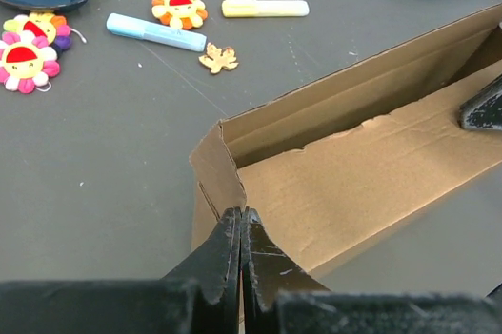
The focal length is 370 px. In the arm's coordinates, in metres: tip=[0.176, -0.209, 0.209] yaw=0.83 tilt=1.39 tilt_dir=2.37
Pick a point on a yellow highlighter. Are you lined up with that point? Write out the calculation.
Yellow highlighter: at (232, 7)
Going straight down, the gripper lands at: (241, 217)
Gap right in the picture ≈ 0.012 m (as if seen from straight overhead; perspective puts the point's pixel left of the landing spot)
Gap up in the picture ≈ 0.363 m
Picture right, in the arm's axes = (cos(yaw), sin(yaw)) = (cos(0.83), sin(0.83)) = (0.675, 0.738)
Picture up, in the arm's axes = (-sin(yaw), cos(yaw)) = (-0.738, 0.675)
Move = gap right · picture right + gap up · picture up = 0.012 · (0.675, 0.738) + 0.363 · (-0.738, 0.675) = (-0.260, 0.254) m
New position = tip + move = (0.176, -0.209) + (-0.260, 0.254) = (-0.084, 0.045) m
Distance to move = √((-0.260)² + 0.254²) = 0.363 m
Lined up (within 0.02 m)? 0.363 ≥ 0.02, so no
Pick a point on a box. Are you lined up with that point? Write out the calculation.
Box: at (345, 157)
Going straight down, the gripper lands at: (241, 217)
Gap right in the picture ≈ 0.058 m
Gap up in the picture ≈ 0.046 m
Picture right, in the arm's axes = (cos(yaw), sin(yaw)) = (cos(0.83), sin(0.83)) = (0.675, 0.738)
Picture up, in the arm's axes = (-sin(yaw), cos(yaw)) = (-0.738, 0.675)
Move = gap right · picture right + gap up · picture up = 0.058 · (0.675, 0.738) + 0.046 · (-0.738, 0.675) = (0.005, 0.074) m
New position = tip + move = (0.176, -0.209) + (0.005, 0.074) = (0.181, -0.135) m
Distance to move = √(0.005² + 0.074²) = 0.074 m
Lined up (within 0.02 m)? 0.074 ≥ 0.02, so no
